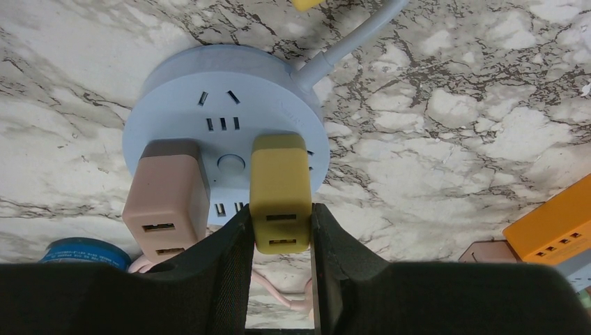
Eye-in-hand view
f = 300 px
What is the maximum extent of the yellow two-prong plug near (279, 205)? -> 5.6 centimetres or so.
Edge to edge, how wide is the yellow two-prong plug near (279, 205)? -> My estimate is 2.5 centimetres.
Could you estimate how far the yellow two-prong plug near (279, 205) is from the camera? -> Somewhere near 12.4 centimetres.
